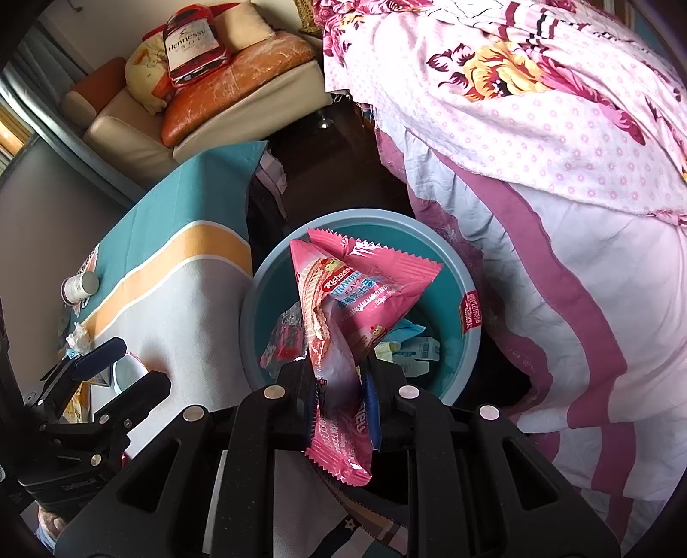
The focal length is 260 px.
1. Which of the spot at [184, 95] and the spot at [552, 282] is the camera farther from?
the spot at [184, 95]
2. Verify: the spot at [507, 326] has smaller depth from the camera than the spot at [421, 395]. Yes or no?
no
3. What's the depth of the spot at [563, 277] in this frame in inches? Round it.
7 inches
4. What is the distance between the camera and the spot at [192, 282] in inches? Round it.
9 inches
5. How far is the spot at [499, 156] from me, looking through this camera in inches? Round it.
7 inches
